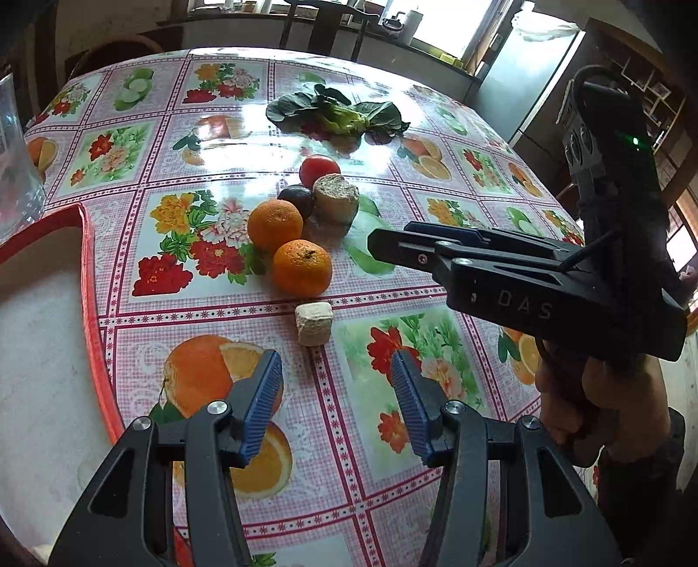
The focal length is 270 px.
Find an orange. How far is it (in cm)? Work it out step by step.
Pixel: (275, 223)
Opposite edges: (250, 237), (298, 210)
Apparent span = √((298 - 250)² + (237 - 210)²) = 55 px
Physical span ≈ 3.4 cm
Depth = focal length × physical span / apparent span = 270 × 3.4 / 55 = 16.7 cm
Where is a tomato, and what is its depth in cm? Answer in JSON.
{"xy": [316, 166], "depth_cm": 19.4}
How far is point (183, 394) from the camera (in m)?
0.115
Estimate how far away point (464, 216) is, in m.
0.265
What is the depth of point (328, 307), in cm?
14.0
